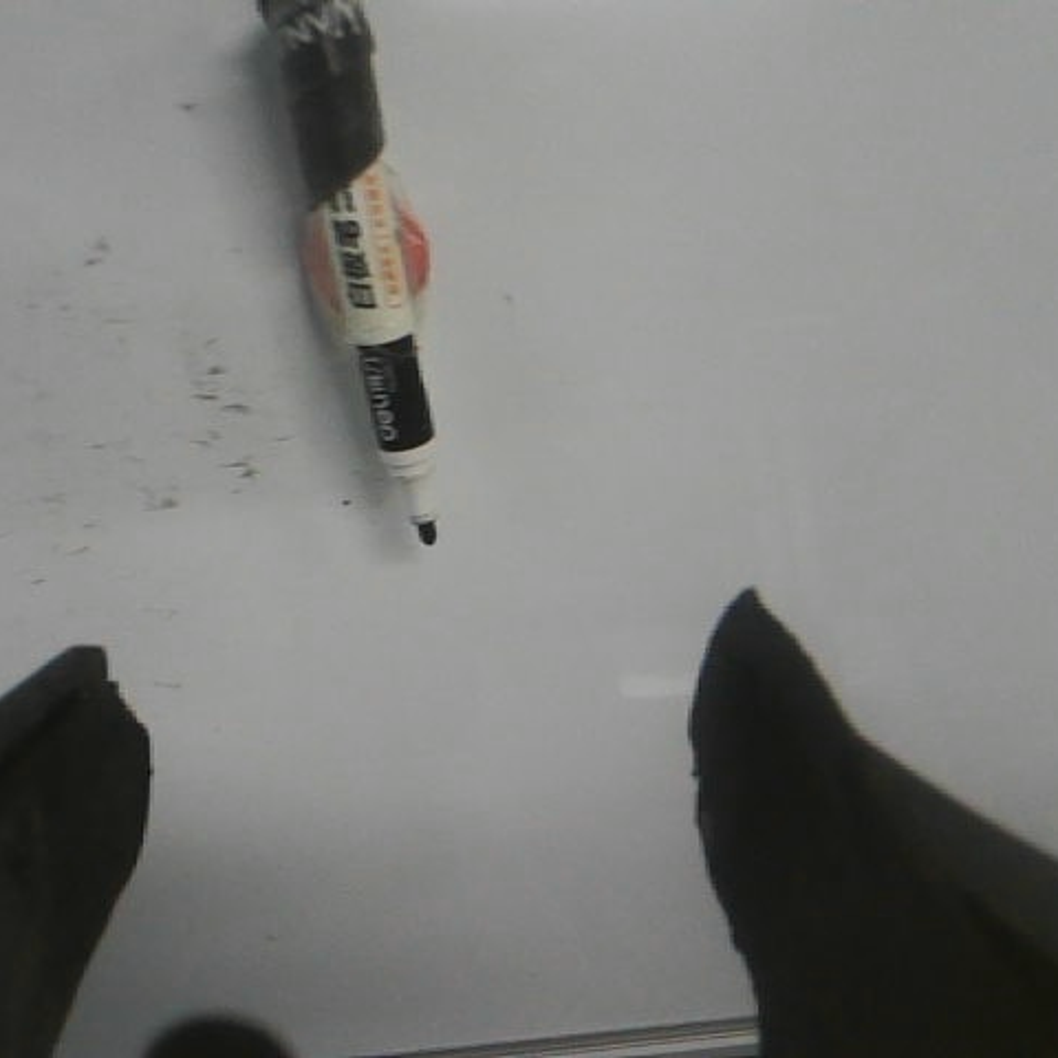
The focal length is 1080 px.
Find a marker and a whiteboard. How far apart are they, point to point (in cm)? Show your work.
Marker: pixel (366, 247), depth ~ 24.0 cm
Whiteboard: pixel (774, 325), depth ~ 28.0 cm
Offset in the image plane ~ 10.4 cm
Depth offset = 28.0 - 24.0 = 4.0 cm
Straight-line distance = sqrt(offset in the image plane**2 + depth offset**2) = sqrt(10.4**2 + 4.0**2) = 11.1 cm
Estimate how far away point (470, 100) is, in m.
0.254
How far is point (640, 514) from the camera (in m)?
0.298
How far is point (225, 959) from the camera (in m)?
0.351
